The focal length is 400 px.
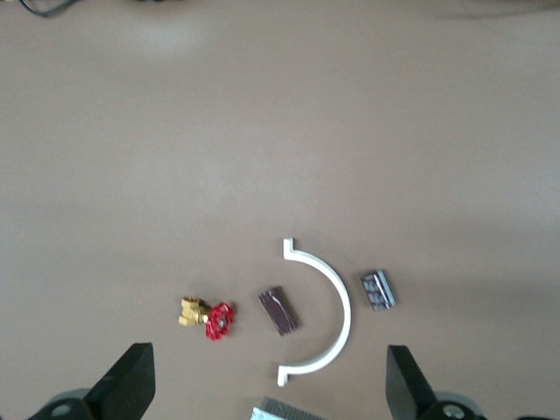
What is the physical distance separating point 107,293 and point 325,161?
0.380 metres

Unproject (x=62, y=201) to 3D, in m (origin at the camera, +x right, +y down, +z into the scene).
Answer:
(-0.331, -0.013, 0.612)

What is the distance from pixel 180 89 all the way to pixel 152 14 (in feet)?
0.383

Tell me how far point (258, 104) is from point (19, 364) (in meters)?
0.553

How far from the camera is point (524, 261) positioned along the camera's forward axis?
0.483m

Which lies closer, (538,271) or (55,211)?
(538,271)

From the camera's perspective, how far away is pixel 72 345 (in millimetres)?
614

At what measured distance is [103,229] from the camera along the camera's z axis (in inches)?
23.60

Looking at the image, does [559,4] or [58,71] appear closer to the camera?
[559,4]

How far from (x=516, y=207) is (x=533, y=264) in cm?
7.5

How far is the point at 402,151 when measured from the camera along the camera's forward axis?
20.14 inches

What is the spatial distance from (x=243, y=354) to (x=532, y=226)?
421 millimetres

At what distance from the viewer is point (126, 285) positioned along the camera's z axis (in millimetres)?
594

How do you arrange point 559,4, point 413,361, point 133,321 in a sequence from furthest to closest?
point 133,321 > point 559,4 > point 413,361

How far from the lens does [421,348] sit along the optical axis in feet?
1.675

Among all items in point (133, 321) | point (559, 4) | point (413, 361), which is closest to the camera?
point (413, 361)

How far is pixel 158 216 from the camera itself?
58.1 centimetres

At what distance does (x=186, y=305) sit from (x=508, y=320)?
42.7cm

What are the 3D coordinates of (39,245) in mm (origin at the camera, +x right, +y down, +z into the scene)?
(-372, 55, 622)

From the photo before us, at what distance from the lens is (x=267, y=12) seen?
0.544 meters

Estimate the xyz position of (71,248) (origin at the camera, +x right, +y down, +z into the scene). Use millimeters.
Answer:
(-317, 59, 611)

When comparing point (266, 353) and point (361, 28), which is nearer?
point (361, 28)

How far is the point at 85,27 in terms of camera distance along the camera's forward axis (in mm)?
599
